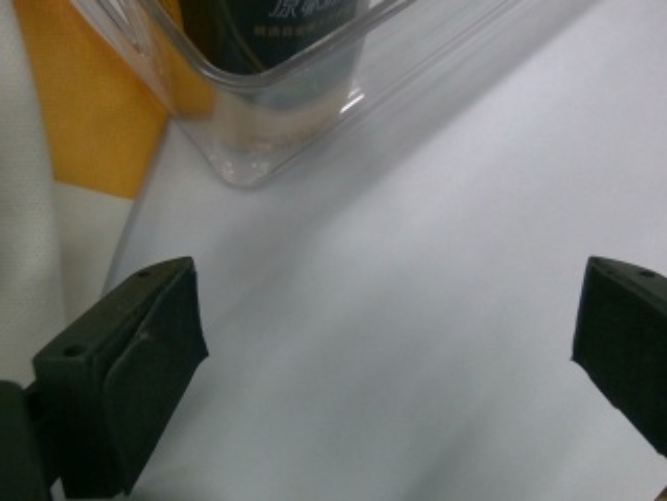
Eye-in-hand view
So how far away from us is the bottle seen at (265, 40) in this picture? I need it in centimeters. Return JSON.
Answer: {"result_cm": 10.4}
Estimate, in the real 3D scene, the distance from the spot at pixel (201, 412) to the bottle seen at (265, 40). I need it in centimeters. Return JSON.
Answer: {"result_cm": 11.0}
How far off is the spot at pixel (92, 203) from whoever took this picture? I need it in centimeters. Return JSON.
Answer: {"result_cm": 13.0}
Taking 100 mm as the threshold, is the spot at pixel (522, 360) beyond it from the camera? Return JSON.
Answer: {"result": true}
